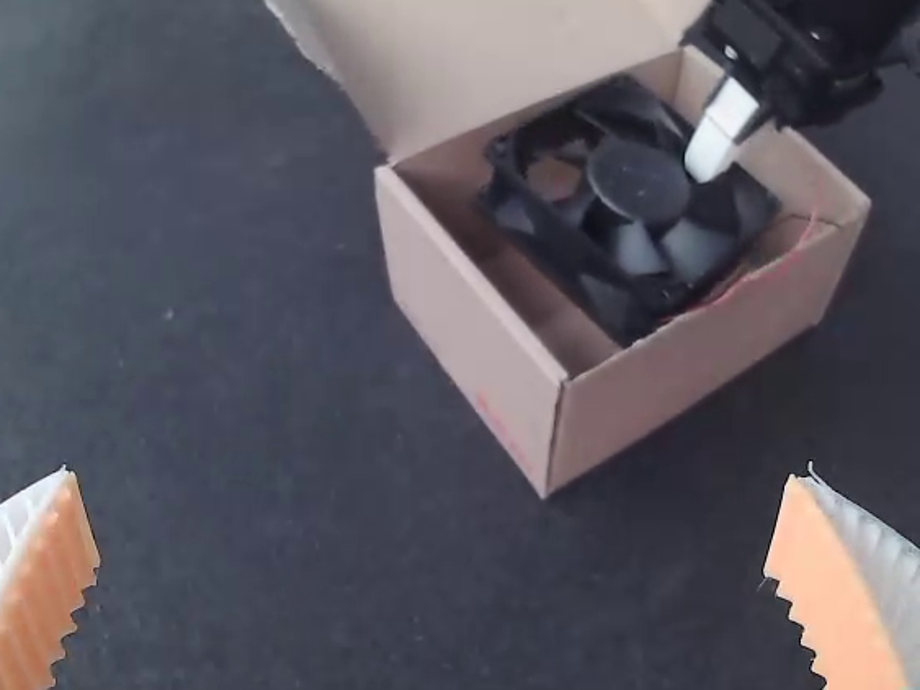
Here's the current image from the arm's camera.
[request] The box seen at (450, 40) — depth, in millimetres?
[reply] approximately 384 millimetres
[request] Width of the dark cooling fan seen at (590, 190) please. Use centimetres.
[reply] approximately 11 centimetres
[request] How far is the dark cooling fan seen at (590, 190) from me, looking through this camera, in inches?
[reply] approximately 14 inches
